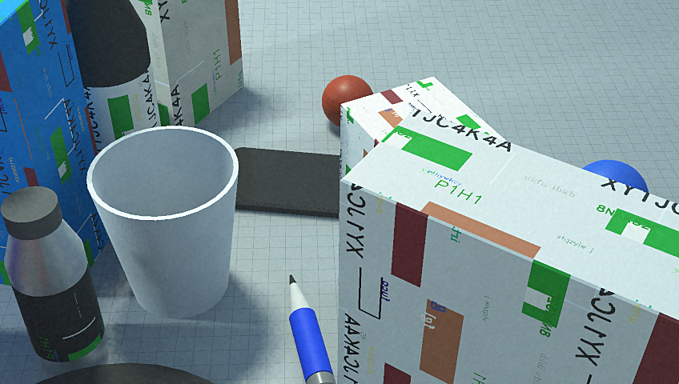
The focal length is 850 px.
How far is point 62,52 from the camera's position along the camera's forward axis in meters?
0.51

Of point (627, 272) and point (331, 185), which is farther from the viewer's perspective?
point (331, 185)

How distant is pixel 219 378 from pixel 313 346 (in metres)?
0.06

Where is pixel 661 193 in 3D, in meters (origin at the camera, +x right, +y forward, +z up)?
(0.252, 0.665, -0.001)

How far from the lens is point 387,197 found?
306mm

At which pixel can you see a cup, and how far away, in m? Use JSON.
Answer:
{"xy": [167, 183], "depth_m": 0.576}

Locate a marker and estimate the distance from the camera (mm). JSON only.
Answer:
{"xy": [308, 339], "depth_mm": 527}

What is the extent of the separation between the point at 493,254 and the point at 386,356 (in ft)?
0.29

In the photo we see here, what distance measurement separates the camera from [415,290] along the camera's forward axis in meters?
0.32

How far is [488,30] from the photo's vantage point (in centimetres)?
85.6

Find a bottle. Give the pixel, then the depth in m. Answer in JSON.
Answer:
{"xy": [52, 282], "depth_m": 0.473}

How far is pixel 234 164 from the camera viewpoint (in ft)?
1.73

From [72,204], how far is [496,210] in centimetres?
34.3

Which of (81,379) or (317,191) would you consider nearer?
(81,379)

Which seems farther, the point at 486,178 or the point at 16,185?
the point at 16,185

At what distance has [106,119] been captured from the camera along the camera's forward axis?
22.85 inches

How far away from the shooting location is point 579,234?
292mm

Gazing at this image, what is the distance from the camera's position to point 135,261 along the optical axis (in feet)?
1.71

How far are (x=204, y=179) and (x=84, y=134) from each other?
0.08m

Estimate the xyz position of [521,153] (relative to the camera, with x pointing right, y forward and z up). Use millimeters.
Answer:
(70, 327, 15)
